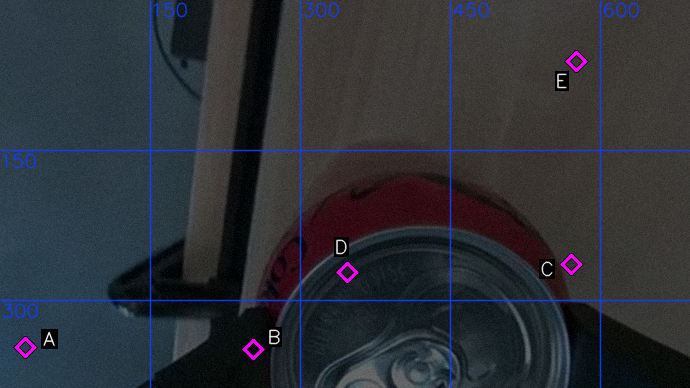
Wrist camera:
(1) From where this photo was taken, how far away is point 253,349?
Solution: 8.8 centimeters.
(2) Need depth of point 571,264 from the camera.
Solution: 21.2 centimeters.
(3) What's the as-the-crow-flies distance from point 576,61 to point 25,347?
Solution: 151.7 centimeters.
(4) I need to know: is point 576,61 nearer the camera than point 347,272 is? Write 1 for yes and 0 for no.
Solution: 0
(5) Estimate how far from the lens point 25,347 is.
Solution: 137.0 centimeters.
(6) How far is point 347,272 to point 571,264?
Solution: 14.8 centimeters.
